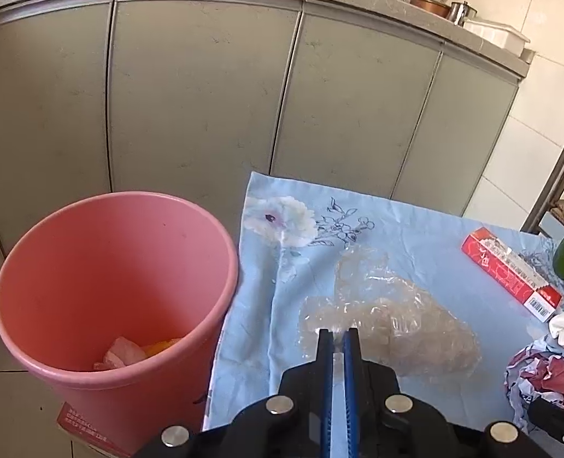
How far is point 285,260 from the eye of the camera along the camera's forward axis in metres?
0.300

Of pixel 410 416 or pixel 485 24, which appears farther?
pixel 485 24

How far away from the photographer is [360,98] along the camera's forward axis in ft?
2.565

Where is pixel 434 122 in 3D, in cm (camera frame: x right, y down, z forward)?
(43.0, -31.9, 87.7)

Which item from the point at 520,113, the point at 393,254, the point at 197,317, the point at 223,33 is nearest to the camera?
the point at 393,254

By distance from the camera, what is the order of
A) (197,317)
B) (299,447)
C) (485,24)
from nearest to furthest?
(299,447), (197,317), (485,24)

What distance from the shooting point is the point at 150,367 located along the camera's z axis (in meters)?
0.183

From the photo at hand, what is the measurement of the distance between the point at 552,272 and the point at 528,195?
0.692m

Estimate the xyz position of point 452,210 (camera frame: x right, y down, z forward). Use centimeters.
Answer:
(62.6, -7.6, 113.4)

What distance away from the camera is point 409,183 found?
99.5cm

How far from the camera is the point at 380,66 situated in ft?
2.425

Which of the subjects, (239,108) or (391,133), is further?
(391,133)

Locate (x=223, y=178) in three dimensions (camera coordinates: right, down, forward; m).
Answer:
(-0.147, -0.125, 0.822)

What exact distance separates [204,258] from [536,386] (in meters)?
0.306

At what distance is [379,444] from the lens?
0.063 meters

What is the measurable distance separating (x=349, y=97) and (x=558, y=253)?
594 millimetres

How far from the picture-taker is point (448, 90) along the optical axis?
0.820m

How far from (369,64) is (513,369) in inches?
29.19

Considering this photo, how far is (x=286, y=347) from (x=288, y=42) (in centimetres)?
65.1

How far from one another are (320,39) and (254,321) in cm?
66.1

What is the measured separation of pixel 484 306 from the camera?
0.956ft

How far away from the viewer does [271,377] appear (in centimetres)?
20.1

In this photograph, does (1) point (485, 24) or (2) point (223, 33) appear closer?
(2) point (223, 33)
